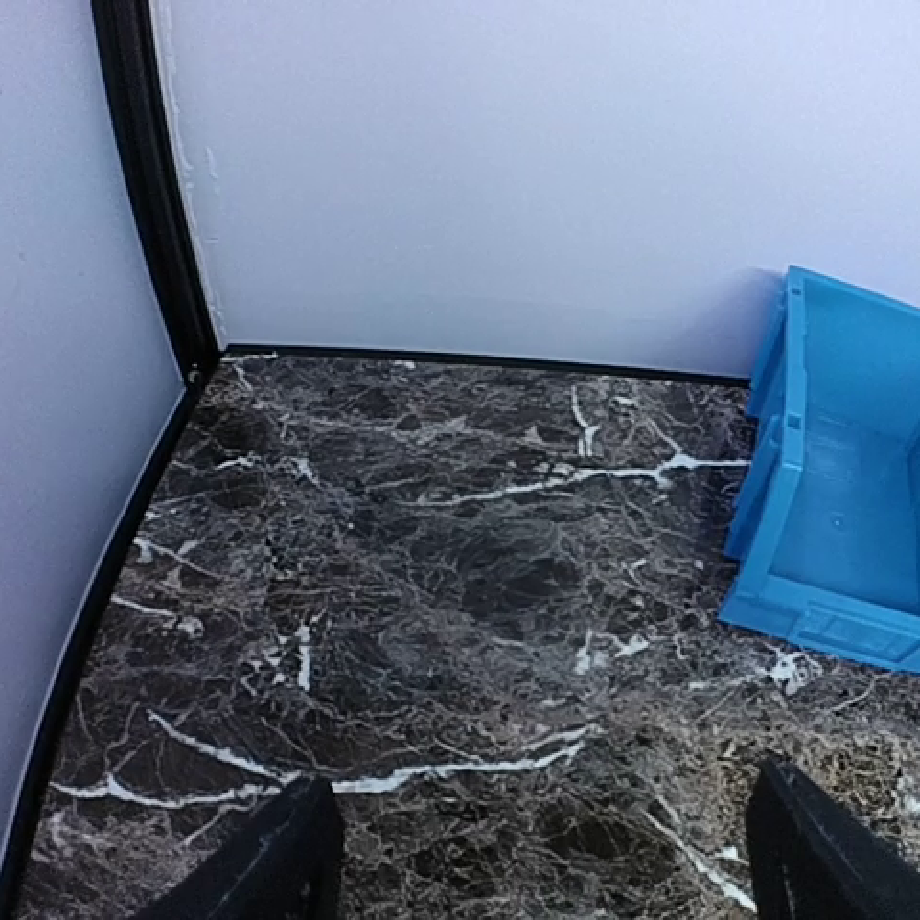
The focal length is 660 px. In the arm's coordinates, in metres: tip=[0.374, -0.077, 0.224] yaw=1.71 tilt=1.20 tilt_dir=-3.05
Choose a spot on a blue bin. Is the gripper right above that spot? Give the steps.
Blue bin: at (890, 547)
Going straight down, the gripper lands at: (490, 919)
Offset right in the image ≈ 0.263 m
Offset up in the image ≈ 0.211 m
Image right, in the arm's axes = (cos(yaw), sin(yaw)) = (cos(1.71), sin(1.71)) = (-0.139, 0.990)
Image up, in the arm's axes = (-sin(yaw), cos(yaw)) = (-0.990, -0.139)
Move = offset right × image right + offset up × image up = 0.263 × (-0.139, 0.990) + 0.211 × (-0.990, -0.139) = (-0.245, 0.231) m
Goal = tip + move = (0.374, -0.077) + (-0.245, 0.231) = (0.129, 0.154) m
Length of the move = √((-0.245)² + 0.231²) = 0.337 m
Lined up (within 0.02 m)? 0.337 ≥ 0.02, so no
